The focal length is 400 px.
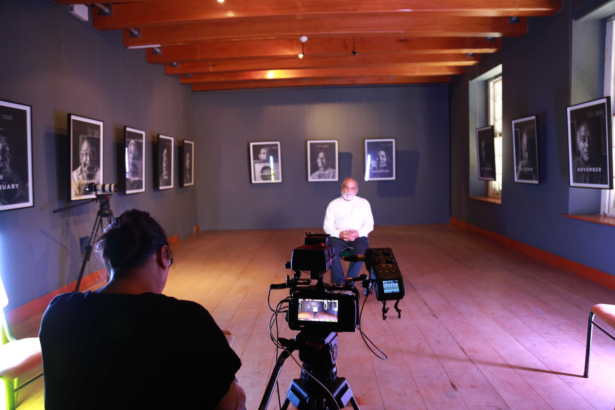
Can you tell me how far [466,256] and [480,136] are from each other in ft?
8.79

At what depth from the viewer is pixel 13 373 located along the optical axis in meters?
1.96

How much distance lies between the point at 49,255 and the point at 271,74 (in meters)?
5.33

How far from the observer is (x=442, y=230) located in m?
8.45

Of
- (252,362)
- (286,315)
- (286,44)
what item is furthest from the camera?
(286,44)

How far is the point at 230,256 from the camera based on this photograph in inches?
259

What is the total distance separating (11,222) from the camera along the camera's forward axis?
372cm

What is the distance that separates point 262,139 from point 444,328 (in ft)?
22.8

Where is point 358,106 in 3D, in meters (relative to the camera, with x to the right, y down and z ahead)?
(1.21, -2.34, 9.36)

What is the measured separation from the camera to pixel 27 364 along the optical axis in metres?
2.02

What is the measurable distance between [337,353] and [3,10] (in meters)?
4.20

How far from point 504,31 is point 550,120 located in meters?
1.45

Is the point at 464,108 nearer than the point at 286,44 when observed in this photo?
No

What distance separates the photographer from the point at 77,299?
1.08 meters

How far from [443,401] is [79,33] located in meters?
5.49

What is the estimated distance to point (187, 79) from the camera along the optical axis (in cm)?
827

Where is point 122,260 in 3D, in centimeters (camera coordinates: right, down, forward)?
(-54, 16, 116)

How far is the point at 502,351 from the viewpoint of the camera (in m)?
2.95

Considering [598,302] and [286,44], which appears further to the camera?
[286,44]

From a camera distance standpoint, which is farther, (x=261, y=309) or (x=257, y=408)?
(x=261, y=309)

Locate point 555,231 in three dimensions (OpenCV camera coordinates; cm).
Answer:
(339, 36, 539)

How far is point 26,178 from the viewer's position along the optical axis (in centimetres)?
381

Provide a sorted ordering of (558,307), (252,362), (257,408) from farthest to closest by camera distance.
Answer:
(558,307) > (252,362) > (257,408)
